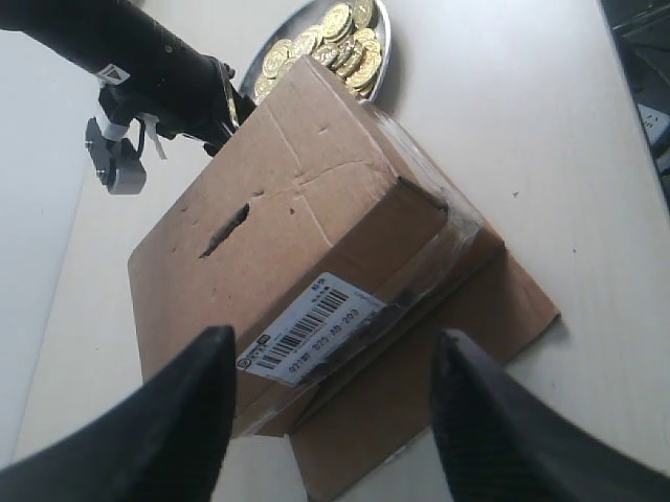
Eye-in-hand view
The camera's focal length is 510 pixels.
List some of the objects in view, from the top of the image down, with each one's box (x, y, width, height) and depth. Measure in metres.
- gold coin: [322, 3, 30, 36]; 0.476 m
- gold coin: [354, 28, 23, 15]; 0.446 m
- gold coin: [290, 30, 27, 29]; 0.501 m
- gold coin: [331, 36, 25, 34]; 0.451 m
- gold coin: [361, 40, 21, 14]; 0.425 m
- gold coin: [336, 41, 28, 37]; 0.429 m
- gold coin: [312, 43, 28, 24]; 0.467 m
- gold coin: [262, 44, 27, 34]; 0.525 m
- gold coin: [347, 50, 35, 39]; 0.414 m
- brown cardboard box: [129, 58, 373, 377]; 0.265 m
- gold coin: [254, 75, 21, 26]; 0.527 m
- brown cardboard box: [290, 253, 268, 249]; 0.318 m

